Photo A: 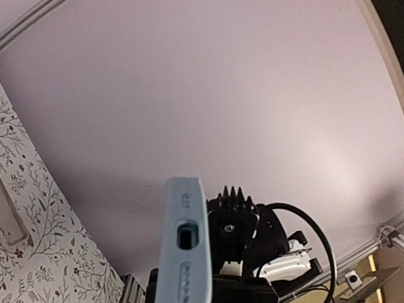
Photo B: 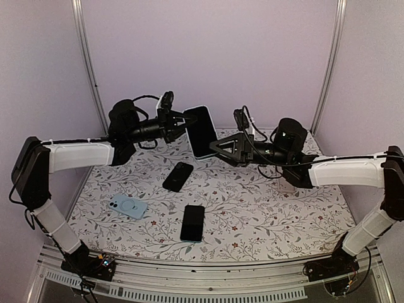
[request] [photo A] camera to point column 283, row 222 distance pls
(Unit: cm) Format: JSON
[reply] {"estimate_cm": 76.3}
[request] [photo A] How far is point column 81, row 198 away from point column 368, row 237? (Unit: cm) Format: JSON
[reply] {"estimate_cm": 84.6}
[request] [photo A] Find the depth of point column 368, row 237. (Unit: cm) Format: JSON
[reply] {"estimate_cm": 82.0}
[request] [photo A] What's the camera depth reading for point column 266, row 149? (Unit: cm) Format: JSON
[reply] {"estimate_cm": 75.1}
